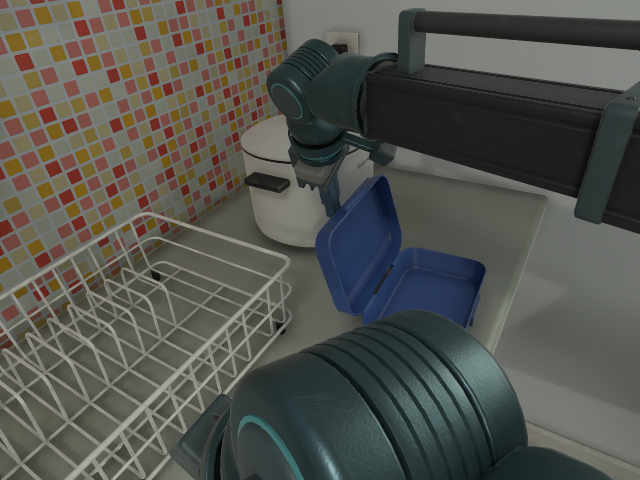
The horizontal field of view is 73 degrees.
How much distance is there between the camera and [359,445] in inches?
3.66

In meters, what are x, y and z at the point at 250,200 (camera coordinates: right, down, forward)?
(-0.162, -0.092, 1.013)

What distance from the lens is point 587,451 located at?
1.23 meters

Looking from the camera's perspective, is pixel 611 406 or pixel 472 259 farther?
pixel 611 406

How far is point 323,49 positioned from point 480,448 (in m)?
0.40

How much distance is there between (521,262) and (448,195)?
25.5 cm

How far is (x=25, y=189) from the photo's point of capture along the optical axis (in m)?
0.64

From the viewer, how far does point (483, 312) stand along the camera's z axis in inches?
26.18

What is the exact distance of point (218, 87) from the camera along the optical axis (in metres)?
0.91

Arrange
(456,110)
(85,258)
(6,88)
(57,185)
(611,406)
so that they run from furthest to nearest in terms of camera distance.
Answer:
(611,406) > (85,258) > (57,185) > (6,88) > (456,110)

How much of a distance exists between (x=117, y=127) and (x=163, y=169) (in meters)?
0.12

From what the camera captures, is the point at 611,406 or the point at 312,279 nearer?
the point at 312,279

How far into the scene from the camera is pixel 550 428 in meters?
1.28

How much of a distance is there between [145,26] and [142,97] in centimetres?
11.6

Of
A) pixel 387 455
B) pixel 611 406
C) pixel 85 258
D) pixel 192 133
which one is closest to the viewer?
pixel 387 455

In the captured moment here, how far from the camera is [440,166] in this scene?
1024 mm

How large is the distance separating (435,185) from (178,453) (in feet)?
2.93

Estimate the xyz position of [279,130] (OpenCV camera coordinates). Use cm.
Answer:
(-7.2, -19.5, 77.4)

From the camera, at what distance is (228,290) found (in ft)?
2.47

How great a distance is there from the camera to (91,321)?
28.17 inches

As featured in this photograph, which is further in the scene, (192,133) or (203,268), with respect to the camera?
(192,133)

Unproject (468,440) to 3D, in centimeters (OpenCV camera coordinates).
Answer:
(3.6, 4.8, 10.5)

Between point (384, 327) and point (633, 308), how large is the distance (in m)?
1.08
